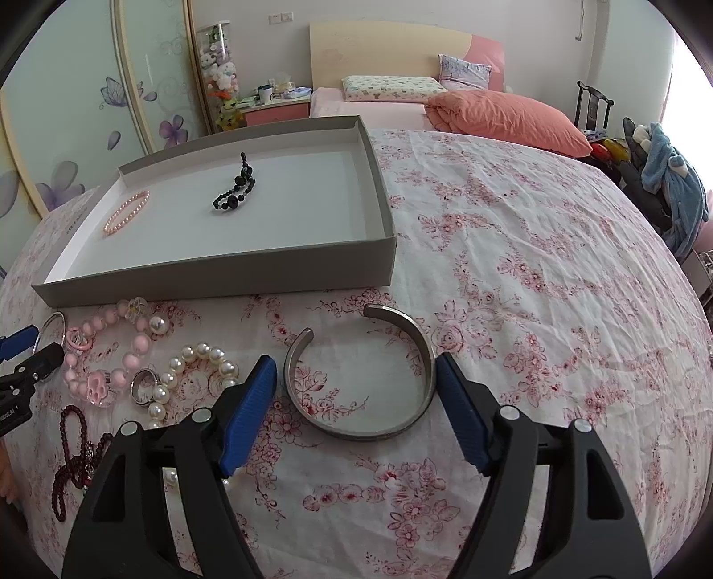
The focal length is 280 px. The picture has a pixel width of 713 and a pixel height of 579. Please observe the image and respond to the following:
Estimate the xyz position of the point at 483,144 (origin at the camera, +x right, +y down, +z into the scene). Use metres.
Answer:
(0.168, -0.192, 0.298)

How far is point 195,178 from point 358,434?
0.285m

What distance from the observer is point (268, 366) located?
0.353ft

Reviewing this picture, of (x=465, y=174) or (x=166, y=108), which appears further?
(x=166, y=108)

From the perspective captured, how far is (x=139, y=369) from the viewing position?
0.382 ft

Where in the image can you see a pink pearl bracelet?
(125,213)

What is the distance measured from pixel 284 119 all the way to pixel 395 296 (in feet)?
6.098

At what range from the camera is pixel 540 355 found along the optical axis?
121 mm

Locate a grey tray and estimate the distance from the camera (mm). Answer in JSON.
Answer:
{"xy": [214, 278], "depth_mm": 130}

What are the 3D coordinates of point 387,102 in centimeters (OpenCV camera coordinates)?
(18.2, -110.2, 134.2)

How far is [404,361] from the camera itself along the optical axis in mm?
125

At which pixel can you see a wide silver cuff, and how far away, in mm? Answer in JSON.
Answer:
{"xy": [422, 346], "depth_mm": 126}

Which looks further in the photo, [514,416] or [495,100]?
[495,100]

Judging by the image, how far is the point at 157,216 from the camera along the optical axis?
0.672 feet

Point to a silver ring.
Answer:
(144, 385)

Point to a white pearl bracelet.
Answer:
(195, 360)

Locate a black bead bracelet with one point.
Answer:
(239, 188)

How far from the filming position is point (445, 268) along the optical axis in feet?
0.525

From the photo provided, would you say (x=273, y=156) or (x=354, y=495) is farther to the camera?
(x=273, y=156)

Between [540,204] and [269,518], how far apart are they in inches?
12.01

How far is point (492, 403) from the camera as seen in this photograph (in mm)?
78

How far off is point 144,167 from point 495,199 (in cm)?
40.2

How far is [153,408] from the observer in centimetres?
10.0
